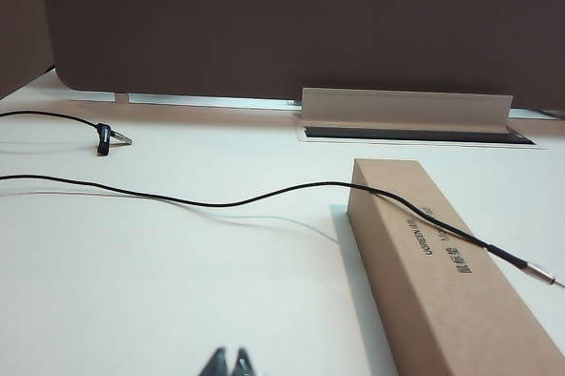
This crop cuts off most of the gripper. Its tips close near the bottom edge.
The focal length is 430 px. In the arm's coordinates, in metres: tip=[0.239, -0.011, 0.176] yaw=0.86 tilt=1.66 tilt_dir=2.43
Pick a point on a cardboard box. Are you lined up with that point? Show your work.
Cardboard box: at (455, 295)
Where the gripper would land, going straight down: below the picture
Gap right in the picture ~ 0.122 m
Gap up in the picture ~ 0.145 m
Picture right, in the arm's axes = (cos(yaw), sin(yaw)) = (cos(0.86), sin(0.86)) = (0.652, 0.758)
Picture up, in the arm's axes = (-sin(yaw), cos(yaw)) = (-0.758, 0.652)
Move = gap right * picture right + gap up * picture up = 0.122 * (0.652, 0.758) + 0.145 * (-0.758, 0.652) = (-0.030, 0.187) m
New position = tip + move = (0.239, -0.011) + (-0.030, 0.187) = (0.209, 0.176) m
Distance to move = sqrt((-0.030)**2 + 0.187**2) = 0.189 m
Lined up (within 0.02 m)? 0.189 >= 0.02, so no
